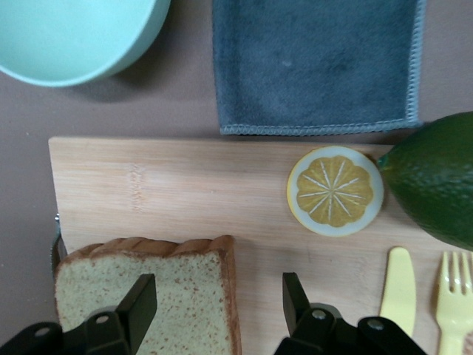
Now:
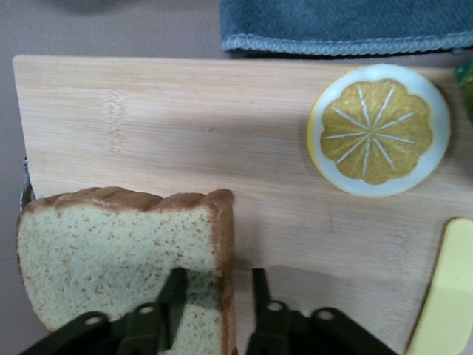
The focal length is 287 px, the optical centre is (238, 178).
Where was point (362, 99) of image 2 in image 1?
[323, 169]
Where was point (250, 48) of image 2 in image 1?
[241, 133]
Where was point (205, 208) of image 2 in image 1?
[215, 252]
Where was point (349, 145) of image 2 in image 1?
[317, 200]
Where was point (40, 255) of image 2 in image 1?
[75, 298]
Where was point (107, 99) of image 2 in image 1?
[130, 170]
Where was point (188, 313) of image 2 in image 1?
[204, 335]
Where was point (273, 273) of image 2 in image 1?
[268, 296]
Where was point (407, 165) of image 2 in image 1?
[358, 212]
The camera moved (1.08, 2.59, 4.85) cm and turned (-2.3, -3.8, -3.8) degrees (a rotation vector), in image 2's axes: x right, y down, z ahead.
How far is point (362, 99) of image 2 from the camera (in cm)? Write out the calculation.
Match in image 1: (323, 169)
Lens distortion: small
Corrected for the turn = (323, 169) rotated by (2.3, 3.8, 3.8) degrees = (345, 164)
Shift in y = 164 − 99 = 65 px
Pixels from centre = 164 − 178 = -14 px
Depth = (focal length × move down − pixels from centre × move ahead) / shift = (287 × 2.59 − (-14) × 4.85) / 65 = (743.33 − (-67.9)) / 65 = 811.23 / 65 = 12.5 cm
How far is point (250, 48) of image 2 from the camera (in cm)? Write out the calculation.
Match in image 1: (241, 133)
Lens distortion: small
Corrected for the turn = (241, 133) rotated by (2.3, 3.8, 3.8) degrees = (264, 122)
Shift in y = 122 − 48 = 74 px
Pixels from centre = 122 − 178 = -56 px
Depth = (focal length × move down − pixels from centre × move ahead) / shift = (287 × 2.59 − (-56) × 4.85) / 74 = (743.33 − (-271.6)) / 74 = 1014.93 / 74 = 13.7 cm
